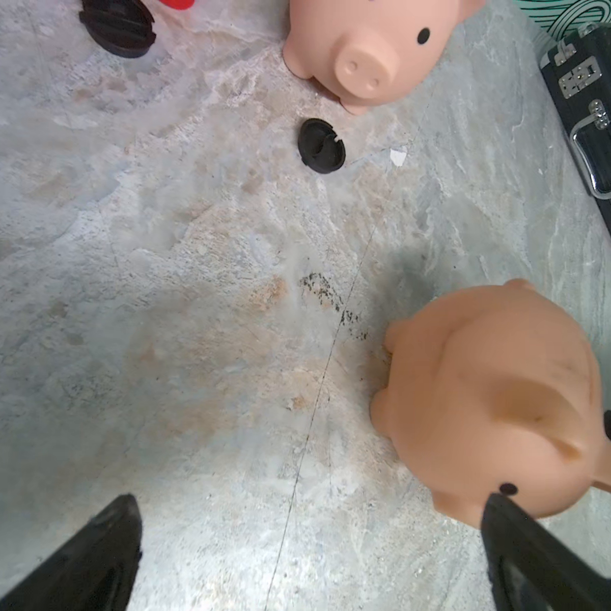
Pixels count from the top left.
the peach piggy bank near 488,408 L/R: Right.
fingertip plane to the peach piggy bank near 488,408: 52 millimeters.
